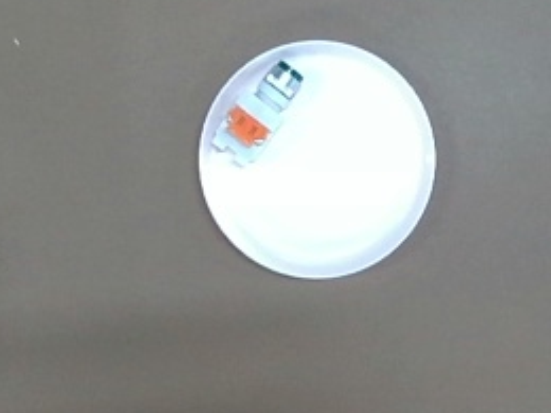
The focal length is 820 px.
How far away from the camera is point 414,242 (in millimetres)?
659

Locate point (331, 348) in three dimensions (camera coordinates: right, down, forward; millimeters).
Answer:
(46, 117, 667)

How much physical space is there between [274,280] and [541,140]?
0.241 meters

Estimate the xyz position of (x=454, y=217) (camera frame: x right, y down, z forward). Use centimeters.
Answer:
(14.4, 0.9, 65.6)

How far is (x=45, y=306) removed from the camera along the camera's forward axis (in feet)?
2.242

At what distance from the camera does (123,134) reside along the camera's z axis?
67.4cm

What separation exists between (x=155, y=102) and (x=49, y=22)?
0.105 metres

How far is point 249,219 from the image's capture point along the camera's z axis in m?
0.662

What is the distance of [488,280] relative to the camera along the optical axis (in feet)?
2.150

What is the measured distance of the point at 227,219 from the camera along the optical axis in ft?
2.160

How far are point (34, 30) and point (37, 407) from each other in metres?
0.309

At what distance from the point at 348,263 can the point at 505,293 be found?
13.1cm

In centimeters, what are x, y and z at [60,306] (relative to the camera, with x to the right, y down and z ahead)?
(-17.7, 8.3, 68.3)

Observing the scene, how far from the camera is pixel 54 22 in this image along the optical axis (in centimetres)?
67.5

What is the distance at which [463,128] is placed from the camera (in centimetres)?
65.3

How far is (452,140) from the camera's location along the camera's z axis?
0.654 meters

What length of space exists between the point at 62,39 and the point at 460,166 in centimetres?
33.3

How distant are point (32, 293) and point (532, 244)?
1.348 feet
